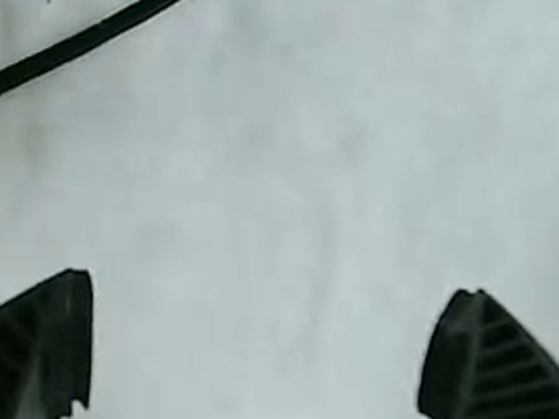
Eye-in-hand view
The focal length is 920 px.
nearer of the point at 298,128 and the point at 61,369: point at 61,369
greater camera distance (the point at 381,158, the point at 27,328): point at 381,158
the point at 272,5 camera depth (centimetres): 21.0
the point at 373,67 depth from viewpoint (centimetres): 21.4
measured distance the point at 298,128 to the point at 381,158 (centimetres): 2.0
